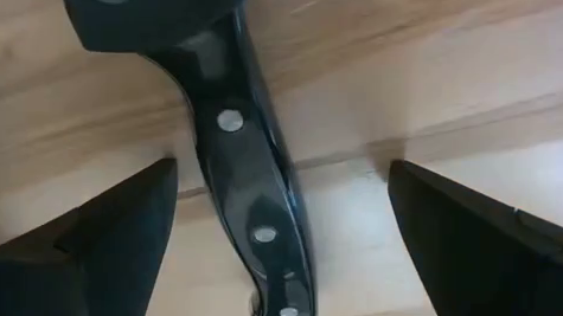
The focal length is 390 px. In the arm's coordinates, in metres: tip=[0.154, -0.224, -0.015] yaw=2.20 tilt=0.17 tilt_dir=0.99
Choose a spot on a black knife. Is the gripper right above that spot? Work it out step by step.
Black knife: at (247, 188)
Going straight down, the gripper lands at: (290, 177)
Gap right in the picture ≈ -0.013 m
Gap up in the picture ≈ 0.001 m
Picture right, in the arm's axes = (cos(yaw), sin(yaw)) = (cos(2.20), sin(2.20)) = (-0.589, 0.808)
Picture up, in the arm's axes = (-sin(yaw), cos(yaw)) = (-0.808, -0.589)
Move = gap right × picture right + gap up × picture up = -0.013 × (-0.589, 0.808) + 0.001 × (-0.808, -0.589) = (0.007, -0.011) m
New position = tip + move = (0.154, -0.224) + (0.007, -0.011) = (0.161, -0.235) m
Length of the move = √(0.007² + (-0.011)²) = 0.013 m
Lined up (within 0.02 m)? 0.013 < 0.02, so yes
